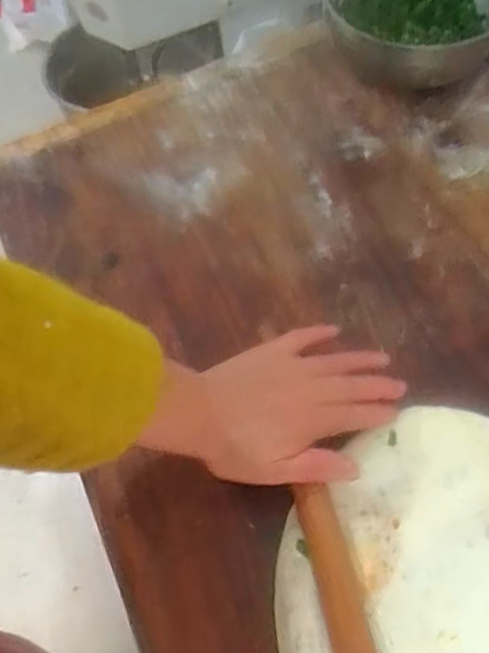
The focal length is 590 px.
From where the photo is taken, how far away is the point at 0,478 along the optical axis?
1345 millimetres

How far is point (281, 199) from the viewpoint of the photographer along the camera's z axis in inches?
24.34

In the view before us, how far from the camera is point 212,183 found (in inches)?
25.43

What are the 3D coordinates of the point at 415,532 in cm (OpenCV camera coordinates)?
(12.0, 14.5, 41.7)

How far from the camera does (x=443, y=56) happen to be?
0.570 meters

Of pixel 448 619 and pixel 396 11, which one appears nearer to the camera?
pixel 448 619

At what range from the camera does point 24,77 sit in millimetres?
2277

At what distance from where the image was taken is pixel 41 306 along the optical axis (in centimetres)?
33.3

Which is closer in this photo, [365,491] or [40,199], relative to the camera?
[365,491]

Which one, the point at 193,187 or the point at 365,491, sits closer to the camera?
the point at 365,491

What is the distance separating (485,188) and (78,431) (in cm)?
46.0

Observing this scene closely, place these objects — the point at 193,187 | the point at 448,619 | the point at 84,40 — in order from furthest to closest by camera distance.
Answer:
the point at 84,40 > the point at 193,187 > the point at 448,619

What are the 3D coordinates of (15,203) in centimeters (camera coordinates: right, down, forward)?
(-25.5, -13.7, 66.5)

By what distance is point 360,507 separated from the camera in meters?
0.430

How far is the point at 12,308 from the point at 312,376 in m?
0.223

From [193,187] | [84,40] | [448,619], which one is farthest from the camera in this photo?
[84,40]

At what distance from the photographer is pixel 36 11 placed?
2.184 m

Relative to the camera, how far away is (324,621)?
39.0 cm

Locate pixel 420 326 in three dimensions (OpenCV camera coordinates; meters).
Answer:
(0.155, -0.001, 0.519)

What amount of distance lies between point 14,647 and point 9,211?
1.581ft

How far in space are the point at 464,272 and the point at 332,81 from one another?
0.302 metres

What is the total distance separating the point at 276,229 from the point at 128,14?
80.1 cm
